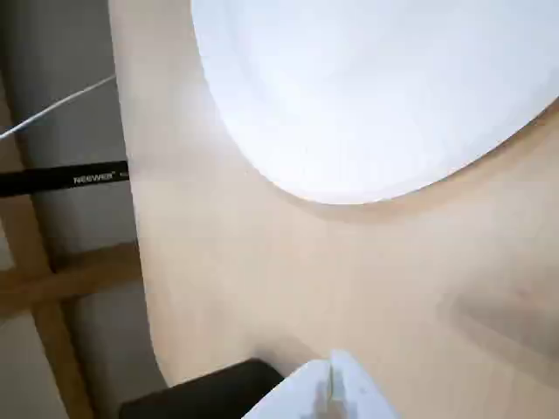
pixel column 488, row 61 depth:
8.3 centimetres
